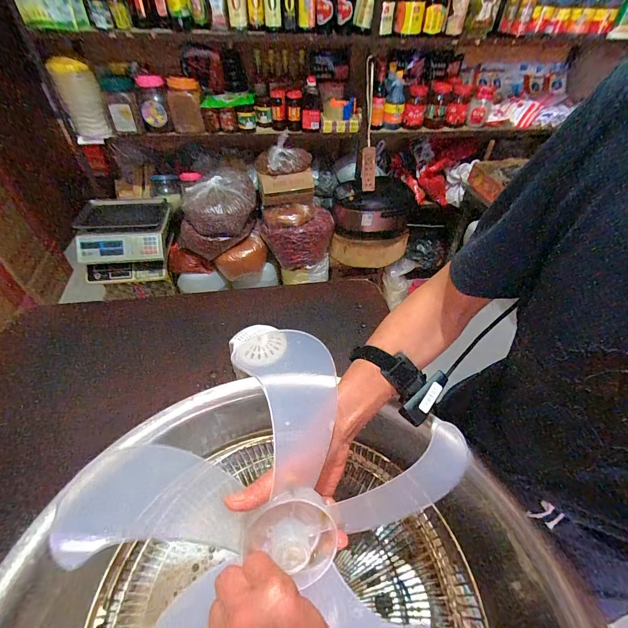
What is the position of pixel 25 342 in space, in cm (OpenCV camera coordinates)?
(-61.1, 6.0, 70.0)

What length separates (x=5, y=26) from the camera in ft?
3.523

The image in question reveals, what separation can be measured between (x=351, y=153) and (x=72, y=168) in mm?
1219

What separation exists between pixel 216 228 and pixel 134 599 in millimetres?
1132

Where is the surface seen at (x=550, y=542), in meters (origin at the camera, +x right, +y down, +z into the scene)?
(0.279, 0.269, 0.389)

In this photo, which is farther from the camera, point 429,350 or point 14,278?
point 14,278

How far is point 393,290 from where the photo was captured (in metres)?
1.574

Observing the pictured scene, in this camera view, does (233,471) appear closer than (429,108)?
Yes

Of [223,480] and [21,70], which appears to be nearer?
[223,480]

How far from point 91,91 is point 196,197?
1.608ft

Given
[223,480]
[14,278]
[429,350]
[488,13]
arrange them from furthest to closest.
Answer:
[14,278], [488,13], [223,480], [429,350]

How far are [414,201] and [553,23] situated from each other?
73.2cm

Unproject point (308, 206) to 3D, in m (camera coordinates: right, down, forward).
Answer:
(-0.021, -0.441, 1.351)

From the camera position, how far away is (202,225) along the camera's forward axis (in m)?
1.281

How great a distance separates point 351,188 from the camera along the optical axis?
1.403 metres

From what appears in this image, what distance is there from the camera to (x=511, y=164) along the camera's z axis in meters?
1.328

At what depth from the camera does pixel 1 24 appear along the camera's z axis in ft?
3.509

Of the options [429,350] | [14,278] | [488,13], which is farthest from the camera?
[14,278]

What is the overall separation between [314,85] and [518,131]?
0.881 m

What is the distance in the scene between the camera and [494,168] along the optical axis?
1.314 meters

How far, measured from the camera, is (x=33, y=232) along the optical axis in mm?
1568

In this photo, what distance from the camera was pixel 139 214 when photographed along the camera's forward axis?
57.69 inches

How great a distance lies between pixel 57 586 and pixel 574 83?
2143 millimetres
